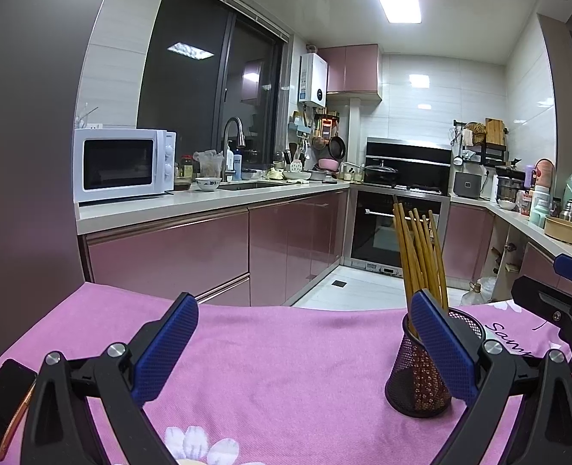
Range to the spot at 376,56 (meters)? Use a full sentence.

The spot at 376,56 lies at roughly 2.08 meters from the camera.

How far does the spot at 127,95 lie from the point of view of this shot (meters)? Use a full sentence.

In camera coordinates, the spot at 127,95 has a depth of 0.97 meters.

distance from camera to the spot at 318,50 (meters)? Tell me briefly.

The depth of the spot at 318,50 is 2.36 meters.

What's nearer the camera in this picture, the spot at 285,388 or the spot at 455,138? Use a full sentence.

Depth-wise, of the spot at 285,388 and the spot at 455,138, the nearer is the spot at 285,388.

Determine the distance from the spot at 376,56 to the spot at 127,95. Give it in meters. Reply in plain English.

Straight-line distance, the spot at 376,56 to the spot at 127,95: 2.29 meters.

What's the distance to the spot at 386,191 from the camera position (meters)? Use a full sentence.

In this image, the depth of the spot at 386,191 is roughly 2.11 meters.

